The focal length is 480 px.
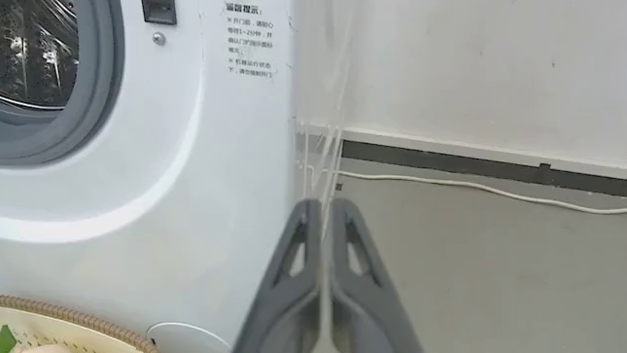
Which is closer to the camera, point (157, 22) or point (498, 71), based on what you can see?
point (157, 22)

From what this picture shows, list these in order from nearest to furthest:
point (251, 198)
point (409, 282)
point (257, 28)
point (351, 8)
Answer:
point (257, 28) → point (251, 198) → point (351, 8) → point (409, 282)

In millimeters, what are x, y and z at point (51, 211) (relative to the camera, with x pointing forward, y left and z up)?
(472, 262, -34)

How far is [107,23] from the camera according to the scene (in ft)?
1.101

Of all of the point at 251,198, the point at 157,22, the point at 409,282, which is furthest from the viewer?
the point at 409,282

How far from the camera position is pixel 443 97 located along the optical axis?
0.884m

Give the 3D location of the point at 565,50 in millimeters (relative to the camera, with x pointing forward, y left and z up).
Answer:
(794, -419, 212)

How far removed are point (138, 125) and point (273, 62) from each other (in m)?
0.144

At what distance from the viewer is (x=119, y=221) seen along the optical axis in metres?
0.438

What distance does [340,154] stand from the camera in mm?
969

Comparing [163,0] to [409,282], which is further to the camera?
[409,282]

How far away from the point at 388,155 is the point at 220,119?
66.6 cm

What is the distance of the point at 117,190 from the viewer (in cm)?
43.3

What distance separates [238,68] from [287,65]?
0.033 m

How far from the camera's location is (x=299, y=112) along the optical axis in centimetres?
34.5

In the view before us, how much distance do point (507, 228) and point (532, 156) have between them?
0.515 ft

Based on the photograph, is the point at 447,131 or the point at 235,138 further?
the point at 447,131

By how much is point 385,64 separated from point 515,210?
36.6 centimetres

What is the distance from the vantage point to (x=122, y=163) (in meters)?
0.414

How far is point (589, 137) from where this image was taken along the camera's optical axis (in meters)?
0.873

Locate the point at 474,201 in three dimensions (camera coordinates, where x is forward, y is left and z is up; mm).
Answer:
(909, -307, -47)

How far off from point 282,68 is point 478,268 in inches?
23.56

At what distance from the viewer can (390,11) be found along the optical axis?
813 mm
